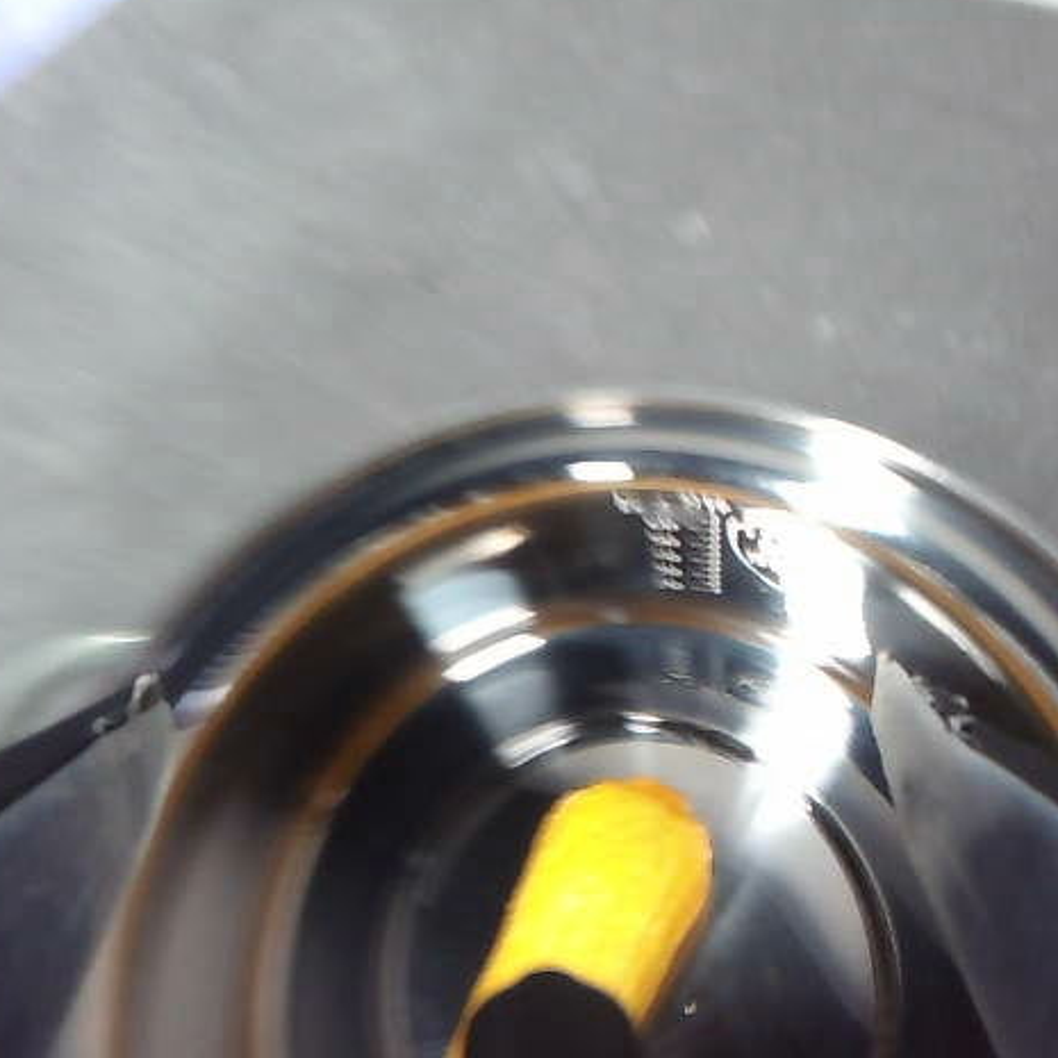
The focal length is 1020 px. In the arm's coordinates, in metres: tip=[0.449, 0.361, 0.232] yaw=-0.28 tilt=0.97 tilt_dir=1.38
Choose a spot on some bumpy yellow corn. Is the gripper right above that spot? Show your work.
Bumpy yellow corn: at (608, 904)
Going straight down, the gripper lands at: (597, 918)
Error right in the picture ≈ 0.003 m
Error up in the picture ≈ 0.003 m
Picture right, in the arm's axes = (cos(yaw), sin(yaw)) = (cos(-0.28), sin(-0.28)) = (0.961, -0.276)
Picture up, in the arm's axes = (-sin(yaw), cos(yaw)) = (0.276, 0.961)
Move = error right * picture right + error up * picture up = 0.003 * (0.961, -0.276) + 0.003 * (0.276, 0.961) = (0.004, 0.002) m
New position = tip + move = (0.449, 0.361) + (0.004, 0.002) = (0.453, 0.363) m
Length of the move = sqrt(0.004^2 + 0.002^2) = 0.004 m
Lined up (within 0.02 m)? 0.004 < 0.02, so yes
